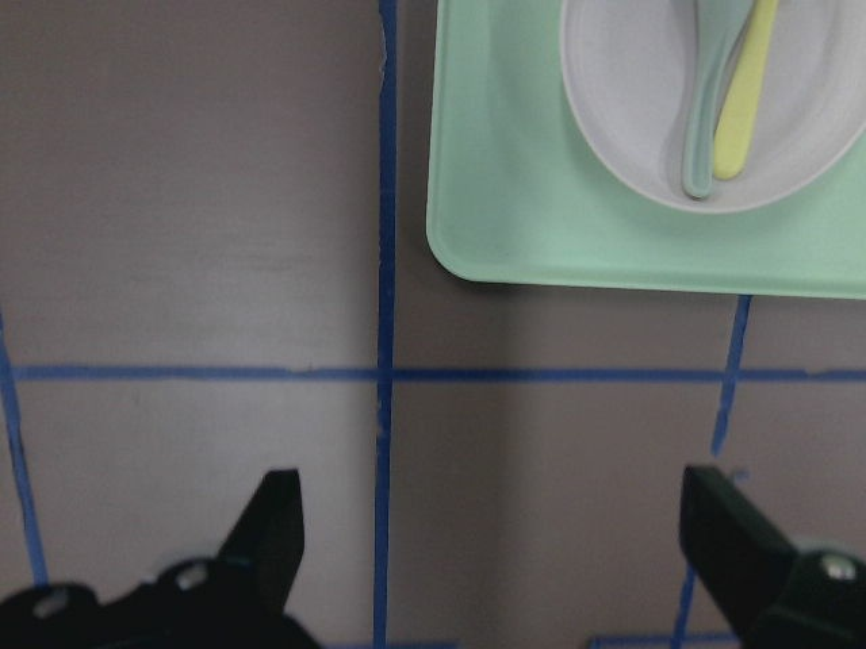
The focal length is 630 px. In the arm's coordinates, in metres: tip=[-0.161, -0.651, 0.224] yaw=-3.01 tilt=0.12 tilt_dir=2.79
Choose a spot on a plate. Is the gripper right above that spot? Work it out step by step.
Plate: at (627, 50)
Where the gripper would land: (429, 282)
Error right in the image ~ 0.114 m
Error up in the image ~ 0.132 m
Image right, in the arm's axes = (cos(yaw), sin(yaw)) = (cos(-3.01), sin(-3.01)) = (-0.991, -0.131)
Image up, in the arm's axes = (-sin(yaw), cos(yaw)) = (0.131, -0.991)
Move = error right * image right + error up * image up = 0.114 * (-0.991, -0.131) + 0.132 * (0.131, -0.991) = (-0.096, -0.146) m
Goal = tip + move = (-0.161, -0.651) + (-0.096, -0.146) = (-0.257, -0.797) m
Distance to move = sqrt((-0.096)**2 + (-0.146)**2) = 0.175 m
Lined up (within 0.02 m)? 0.175 >= 0.02, so no
